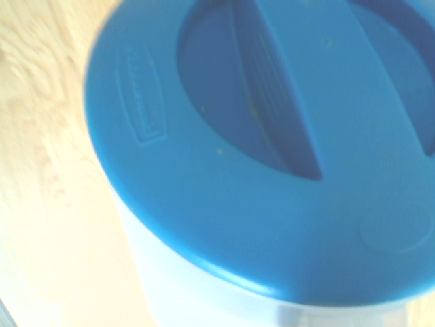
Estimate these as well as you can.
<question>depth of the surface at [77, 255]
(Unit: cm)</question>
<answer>39.0cm</answer>
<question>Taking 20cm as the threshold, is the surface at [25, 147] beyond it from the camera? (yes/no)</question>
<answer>yes</answer>
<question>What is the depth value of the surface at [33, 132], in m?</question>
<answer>0.344m</answer>
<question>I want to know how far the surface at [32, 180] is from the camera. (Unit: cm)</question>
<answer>35.9cm</answer>
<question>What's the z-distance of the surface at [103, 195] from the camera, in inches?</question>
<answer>14.5in</answer>
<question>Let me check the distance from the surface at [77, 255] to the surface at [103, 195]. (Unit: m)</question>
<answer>0.068m</answer>
